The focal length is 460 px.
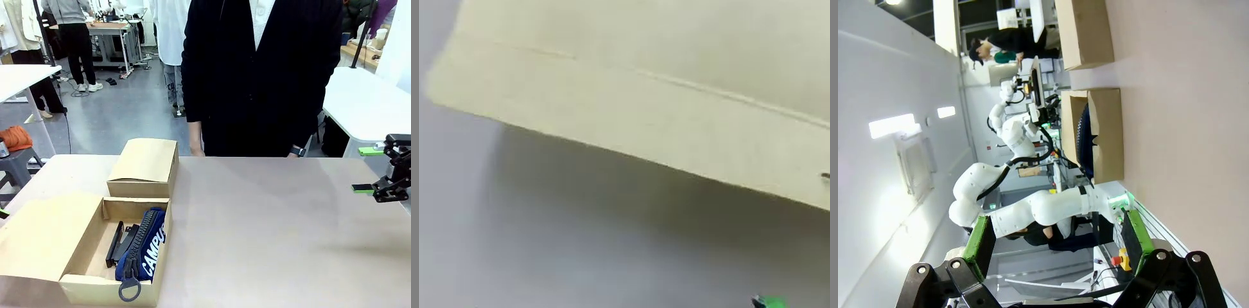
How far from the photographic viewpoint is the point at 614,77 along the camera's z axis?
123mm

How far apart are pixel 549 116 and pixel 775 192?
6.0 cm

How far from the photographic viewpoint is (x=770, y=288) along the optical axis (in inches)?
7.09

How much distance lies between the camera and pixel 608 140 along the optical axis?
115 millimetres

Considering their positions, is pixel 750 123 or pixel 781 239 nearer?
pixel 750 123

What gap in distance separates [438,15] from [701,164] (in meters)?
0.168

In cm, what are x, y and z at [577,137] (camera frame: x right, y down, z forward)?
(-1.2, -0.4, 11.6)

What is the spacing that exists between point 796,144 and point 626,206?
9.0 centimetres

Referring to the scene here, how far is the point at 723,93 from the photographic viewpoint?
121 mm

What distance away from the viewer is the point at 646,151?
114 millimetres

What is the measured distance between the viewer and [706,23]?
122 mm

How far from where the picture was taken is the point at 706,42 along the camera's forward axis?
122 mm

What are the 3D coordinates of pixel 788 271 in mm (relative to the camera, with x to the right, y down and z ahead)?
(69, 48, 182)

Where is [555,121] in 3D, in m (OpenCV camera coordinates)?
(-0.018, -0.008, 0.118)

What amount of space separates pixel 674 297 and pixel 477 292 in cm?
8.2

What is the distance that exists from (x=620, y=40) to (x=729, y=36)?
0.030 m

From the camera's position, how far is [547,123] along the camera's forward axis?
0.118 meters

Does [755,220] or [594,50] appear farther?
[755,220]

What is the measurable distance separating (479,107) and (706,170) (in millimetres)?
62

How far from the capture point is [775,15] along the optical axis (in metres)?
0.120

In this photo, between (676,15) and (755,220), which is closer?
(676,15)
